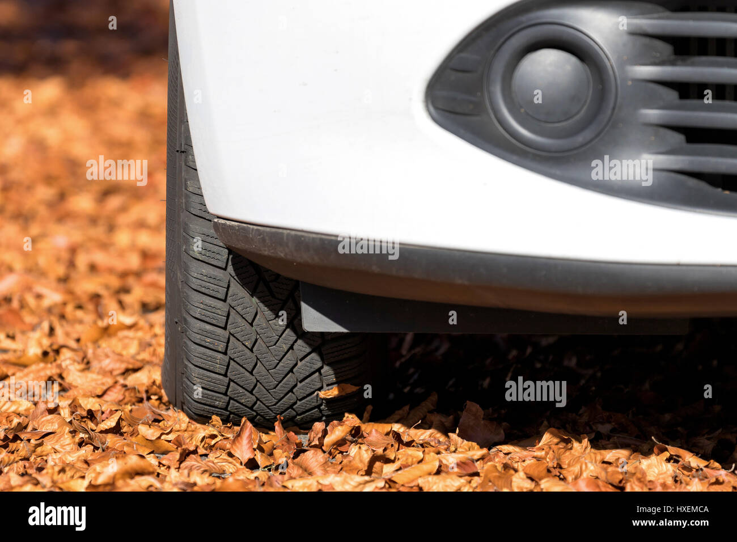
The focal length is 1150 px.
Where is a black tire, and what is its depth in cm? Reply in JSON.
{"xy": [238, 315], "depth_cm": 126.2}
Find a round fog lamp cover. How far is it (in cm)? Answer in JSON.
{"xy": [550, 88], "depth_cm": 100.8}
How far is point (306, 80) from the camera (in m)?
1.05
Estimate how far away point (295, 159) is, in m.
1.06
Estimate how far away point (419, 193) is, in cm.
102.9
